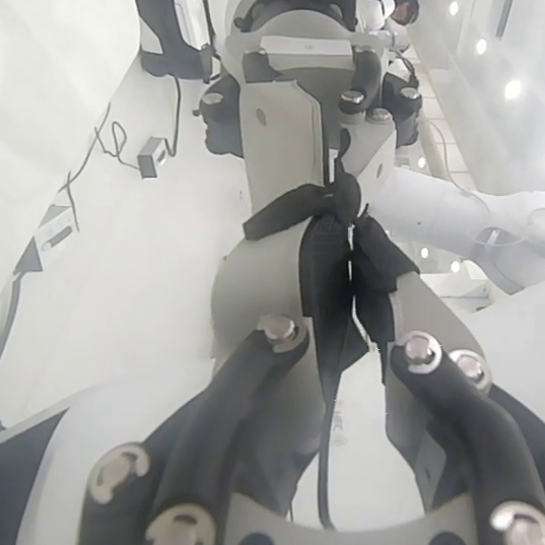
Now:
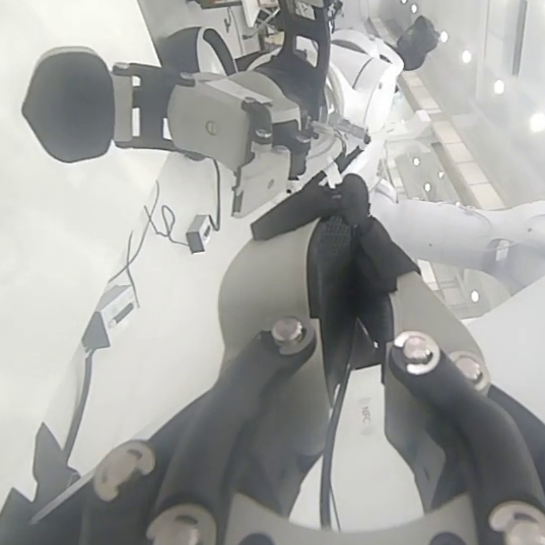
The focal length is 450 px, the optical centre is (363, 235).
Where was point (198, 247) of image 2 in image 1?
[150, 172]
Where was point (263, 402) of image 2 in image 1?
on the gripper
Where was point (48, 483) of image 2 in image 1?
out of view
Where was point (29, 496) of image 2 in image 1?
out of view
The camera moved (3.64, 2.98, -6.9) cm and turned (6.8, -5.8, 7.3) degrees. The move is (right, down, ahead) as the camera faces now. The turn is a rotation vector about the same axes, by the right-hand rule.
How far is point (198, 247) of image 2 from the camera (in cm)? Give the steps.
Match in image 1: (150, 172)
Lens distortion: small
Without the rotation = (150, 172) rotated by (-6.8, 5.8, -7.3) degrees = (202, 251)
Shift in x = 202 - 198 = 4 px, too small to triangulate
Depth by eye ≈ 256.0 cm
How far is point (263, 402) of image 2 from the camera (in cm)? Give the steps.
Match in image 1: it moves with the camera, so can't triangulate
Depth by eye ≈ 8.0 cm
